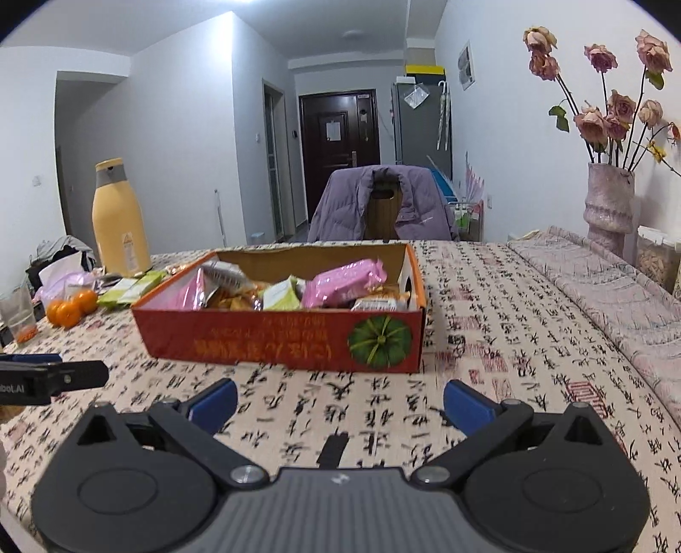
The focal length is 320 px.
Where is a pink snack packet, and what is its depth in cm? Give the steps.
Location: (336, 286)
Edge pixels: (302, 299), (385, 271)
Apparent size = √((385 - 302)² + (299 - 271)²) = 88 px
Real size ≈ 9.1 cm
Depth = focal length × real size / apparent size = 320 × 9.1 / 88 = 33.1 cm
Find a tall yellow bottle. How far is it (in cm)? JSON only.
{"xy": [117, 214], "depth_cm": 59.1}
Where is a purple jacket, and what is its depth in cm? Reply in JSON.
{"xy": [424, 218], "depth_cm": 121.0}
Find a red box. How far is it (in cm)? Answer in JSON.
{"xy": [315, 338], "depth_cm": 29.0}
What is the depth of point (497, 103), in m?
1.337
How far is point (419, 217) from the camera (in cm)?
121.3
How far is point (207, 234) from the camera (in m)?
2.884
